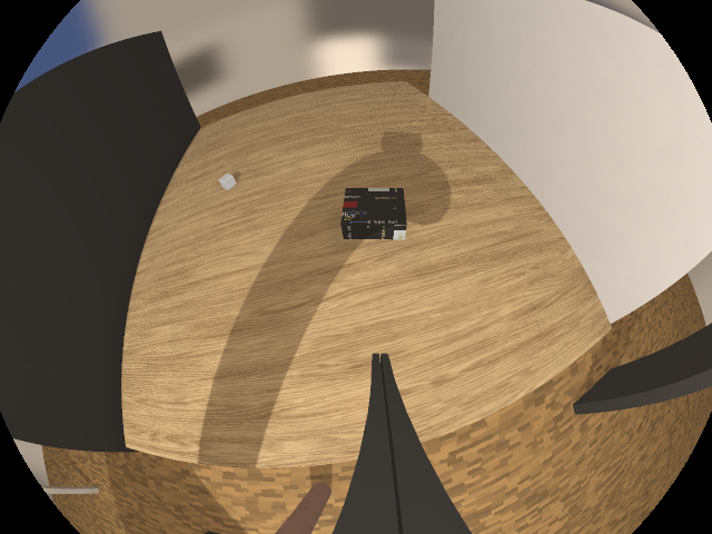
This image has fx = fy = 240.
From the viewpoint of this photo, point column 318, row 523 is sixty-two centimetres away.
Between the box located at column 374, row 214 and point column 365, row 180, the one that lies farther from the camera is point column 365, row 180.
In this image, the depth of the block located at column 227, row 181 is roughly forty-seven centimetres.
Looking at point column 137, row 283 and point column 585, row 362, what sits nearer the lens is point column 137, row 283.
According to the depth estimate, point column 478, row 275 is thirty-three centimetres from the camera.
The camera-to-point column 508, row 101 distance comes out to forty-eight centimetres.
